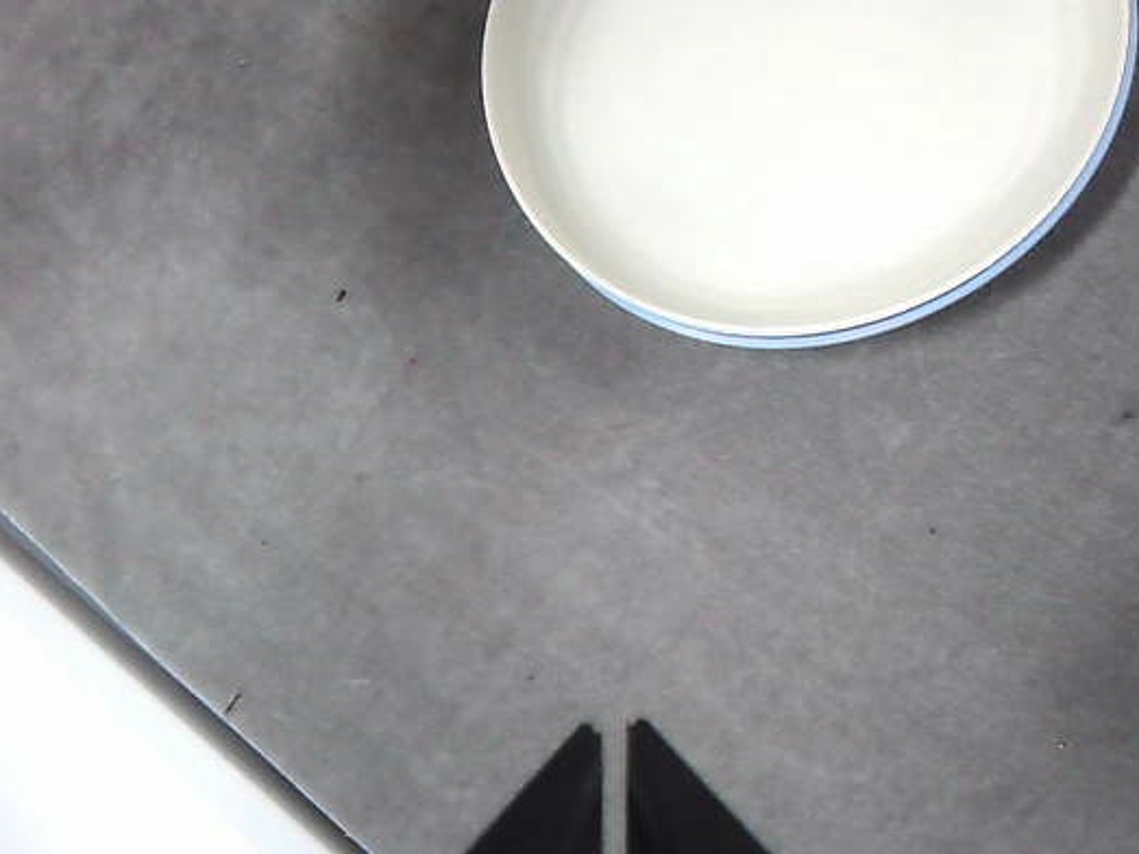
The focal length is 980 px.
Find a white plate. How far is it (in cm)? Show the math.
Position in the image: (811, 153)
Opposite edges: (504, 175), (1094, 175)
Apparent size = 1094 - 504 = 590 px
Actual size ≈ 18.3 cm
Depth = focal length × actual size / apparent size = 980 × 18.3 / 590 = 30.4 cm
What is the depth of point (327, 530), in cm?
36.1
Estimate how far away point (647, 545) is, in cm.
32.8
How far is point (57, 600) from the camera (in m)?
0.388
